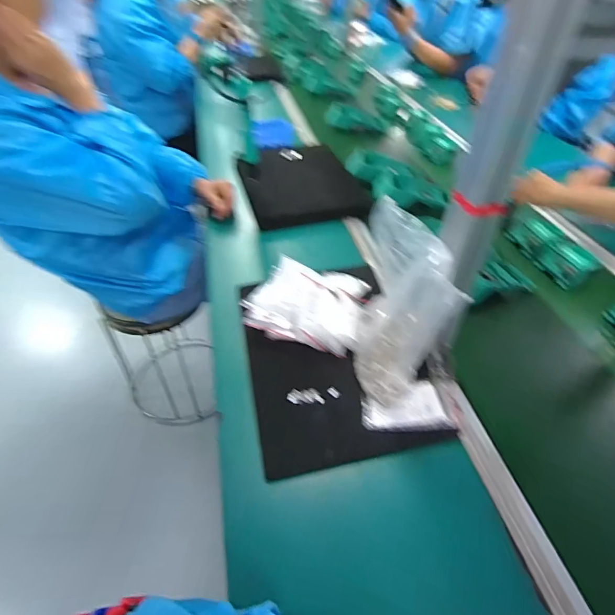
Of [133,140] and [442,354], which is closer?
[442,354]

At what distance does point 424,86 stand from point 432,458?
1.62 meters

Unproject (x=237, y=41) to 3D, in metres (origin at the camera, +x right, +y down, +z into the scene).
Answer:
(-0.308, -1.165, 1.750)

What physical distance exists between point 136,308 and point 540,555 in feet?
2.98

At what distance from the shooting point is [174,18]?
1.59 metres

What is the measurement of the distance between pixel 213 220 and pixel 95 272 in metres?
0.28

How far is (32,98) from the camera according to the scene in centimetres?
66.8

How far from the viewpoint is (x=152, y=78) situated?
1.52 m

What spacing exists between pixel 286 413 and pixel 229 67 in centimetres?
174.8

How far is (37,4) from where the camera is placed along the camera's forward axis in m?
0.70

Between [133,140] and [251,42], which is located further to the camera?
[251,42]

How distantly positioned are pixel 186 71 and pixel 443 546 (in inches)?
68.79

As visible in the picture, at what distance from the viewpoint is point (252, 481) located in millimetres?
470

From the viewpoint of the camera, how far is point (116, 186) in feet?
2.31

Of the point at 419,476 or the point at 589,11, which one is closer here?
the point at 589,11

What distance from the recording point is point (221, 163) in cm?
106.7

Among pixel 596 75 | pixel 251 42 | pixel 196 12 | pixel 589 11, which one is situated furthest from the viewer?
pixel 251 42

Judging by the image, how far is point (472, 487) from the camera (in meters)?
0.45

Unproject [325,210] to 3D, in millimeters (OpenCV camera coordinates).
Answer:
(39, -215, 891)

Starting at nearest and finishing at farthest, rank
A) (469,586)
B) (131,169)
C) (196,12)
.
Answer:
(469,586) < (131,169) < (196,12)

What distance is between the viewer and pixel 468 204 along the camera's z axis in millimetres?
426

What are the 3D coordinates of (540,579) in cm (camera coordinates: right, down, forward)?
(23.1, 26.9, 39.6)

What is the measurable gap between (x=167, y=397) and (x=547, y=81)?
4.097 ft
